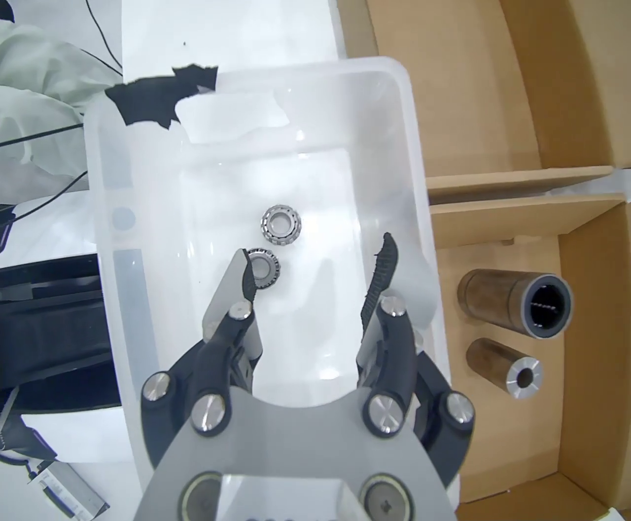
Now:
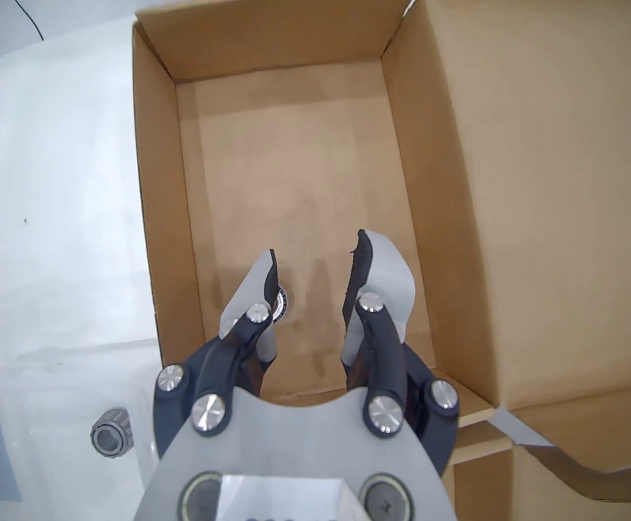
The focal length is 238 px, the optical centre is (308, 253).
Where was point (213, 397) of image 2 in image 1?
on the gripper
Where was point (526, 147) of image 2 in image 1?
out of view
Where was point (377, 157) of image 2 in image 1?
[488, 16]
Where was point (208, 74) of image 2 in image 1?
out of view
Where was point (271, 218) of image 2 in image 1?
[411, 50]
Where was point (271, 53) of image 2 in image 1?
out of view
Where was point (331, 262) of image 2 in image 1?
[460, 88]
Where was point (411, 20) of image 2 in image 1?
out of view
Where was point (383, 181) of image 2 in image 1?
[495, 33]
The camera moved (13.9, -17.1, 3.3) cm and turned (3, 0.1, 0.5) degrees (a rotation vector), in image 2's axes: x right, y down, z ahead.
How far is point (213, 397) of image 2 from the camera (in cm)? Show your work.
In image 1: it moves with the camera, so can't triangulate
Depth by eye ~ 6.0 cm
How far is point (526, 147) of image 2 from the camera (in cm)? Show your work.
In image 1: out of view, so can't triangulate
Depth by eye ~ 14.2 cm
